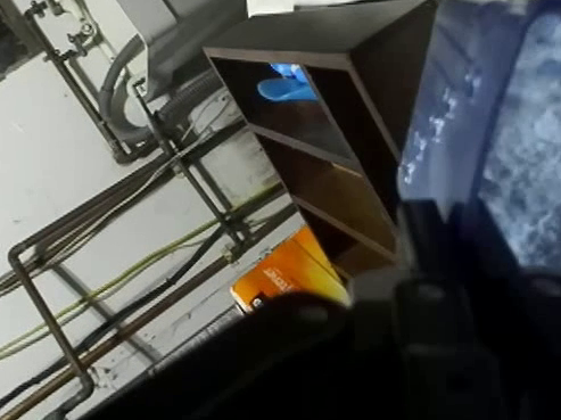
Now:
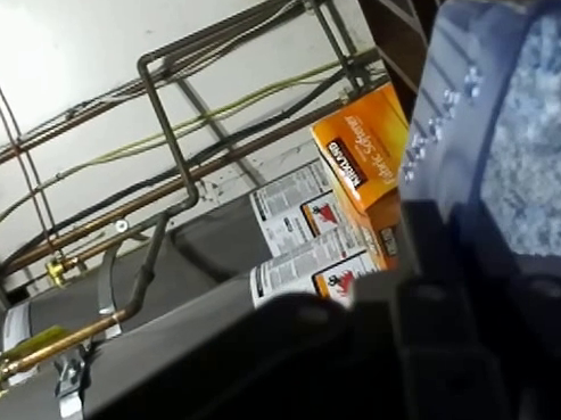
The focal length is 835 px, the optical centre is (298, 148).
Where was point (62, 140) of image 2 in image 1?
out of view
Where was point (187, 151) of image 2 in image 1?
[73, 338]
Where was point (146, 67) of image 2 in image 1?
[18, 258]
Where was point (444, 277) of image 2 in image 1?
on the gripper
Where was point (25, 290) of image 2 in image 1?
out of view
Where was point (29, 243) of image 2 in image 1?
out of view
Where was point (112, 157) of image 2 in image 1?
out of view
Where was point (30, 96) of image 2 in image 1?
out of view
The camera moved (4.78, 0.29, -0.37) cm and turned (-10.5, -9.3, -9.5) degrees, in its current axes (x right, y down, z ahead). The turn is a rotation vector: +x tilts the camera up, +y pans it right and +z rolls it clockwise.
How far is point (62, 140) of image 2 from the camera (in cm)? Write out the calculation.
Same point in image 1: out of view, so can't triangulate
Estimated depth ≈ 282.4 cm
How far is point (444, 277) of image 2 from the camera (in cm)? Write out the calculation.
Same point in image 1: it moves with the camera, so can't triangulate
Estimated depth ≈ 12.9 cm
